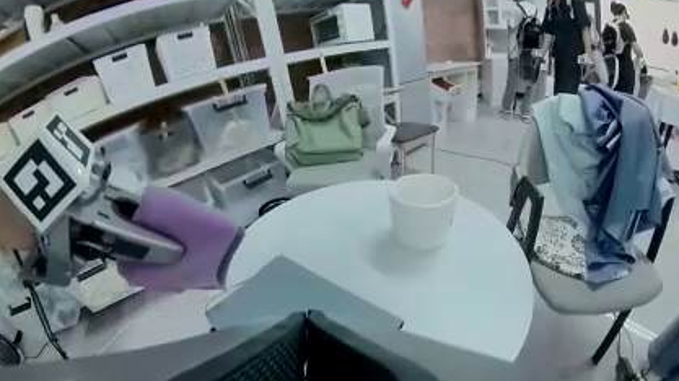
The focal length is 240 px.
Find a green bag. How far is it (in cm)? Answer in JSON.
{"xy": [323, 127], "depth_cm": 132.8}
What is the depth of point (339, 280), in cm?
34.0
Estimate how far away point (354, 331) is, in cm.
8.8
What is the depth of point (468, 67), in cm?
253.0
